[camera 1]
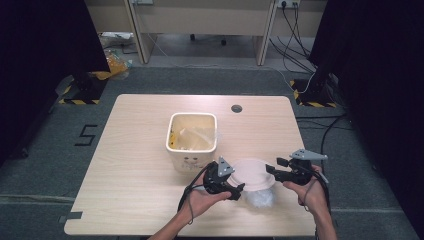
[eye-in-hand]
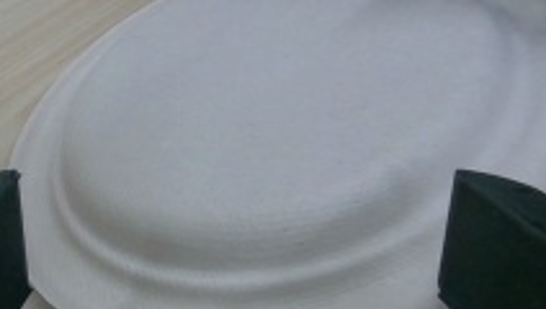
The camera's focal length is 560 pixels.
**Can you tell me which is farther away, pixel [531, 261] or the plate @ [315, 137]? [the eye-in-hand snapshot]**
The plate @ [315, 137].

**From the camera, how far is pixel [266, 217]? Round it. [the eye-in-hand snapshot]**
6 in.

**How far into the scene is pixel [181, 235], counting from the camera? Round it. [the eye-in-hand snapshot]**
6 in.

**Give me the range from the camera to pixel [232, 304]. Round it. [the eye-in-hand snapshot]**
6 in.

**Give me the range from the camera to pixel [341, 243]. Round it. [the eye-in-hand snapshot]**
6 in.

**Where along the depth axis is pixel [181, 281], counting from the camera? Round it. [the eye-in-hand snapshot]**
6 in.

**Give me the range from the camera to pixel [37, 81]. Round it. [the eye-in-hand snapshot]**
8 in.

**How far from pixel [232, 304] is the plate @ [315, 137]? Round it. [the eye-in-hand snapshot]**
2 in.

